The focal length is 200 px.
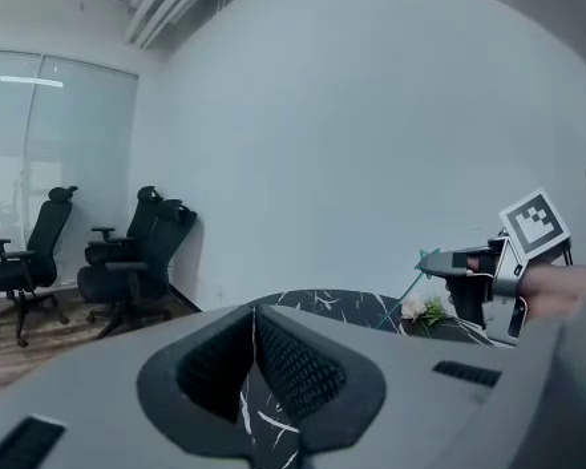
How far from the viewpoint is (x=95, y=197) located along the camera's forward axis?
1427 millimetres

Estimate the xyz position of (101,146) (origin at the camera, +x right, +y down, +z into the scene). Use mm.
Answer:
(-1929, -866, 1362)

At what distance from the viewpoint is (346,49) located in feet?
2.28

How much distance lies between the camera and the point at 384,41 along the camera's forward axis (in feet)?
1.99

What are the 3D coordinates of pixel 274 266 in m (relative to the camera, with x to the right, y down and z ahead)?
(-0.095, 0.170, 1.064)

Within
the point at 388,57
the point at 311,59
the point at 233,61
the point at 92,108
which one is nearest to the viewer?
the point at 388,57

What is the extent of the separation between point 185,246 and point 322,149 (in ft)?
4.46

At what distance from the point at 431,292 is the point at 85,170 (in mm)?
2731

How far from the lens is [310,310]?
0.65 meters

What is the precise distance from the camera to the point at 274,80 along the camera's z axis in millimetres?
913

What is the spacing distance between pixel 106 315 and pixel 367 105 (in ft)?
6.99

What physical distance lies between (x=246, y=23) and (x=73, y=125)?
6.217ft

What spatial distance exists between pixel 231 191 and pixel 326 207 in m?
0.62

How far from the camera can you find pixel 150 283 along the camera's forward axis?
118.2 centimetres

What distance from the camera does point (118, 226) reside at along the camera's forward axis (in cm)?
170.7

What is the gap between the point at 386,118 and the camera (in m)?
0.69

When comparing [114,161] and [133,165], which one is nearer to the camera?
[114,161]

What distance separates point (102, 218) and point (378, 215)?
242.8 cm

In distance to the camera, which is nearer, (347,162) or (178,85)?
(347,162)

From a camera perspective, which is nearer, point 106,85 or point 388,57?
point 388,57

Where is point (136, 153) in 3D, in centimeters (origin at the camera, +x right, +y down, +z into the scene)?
(-169.9, -87.0, 167.3)

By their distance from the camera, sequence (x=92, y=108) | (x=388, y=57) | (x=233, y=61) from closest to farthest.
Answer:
(x=388, y=57) → (x=233, y=61) → (x=92, y=108)

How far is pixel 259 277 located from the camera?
1.13 meters
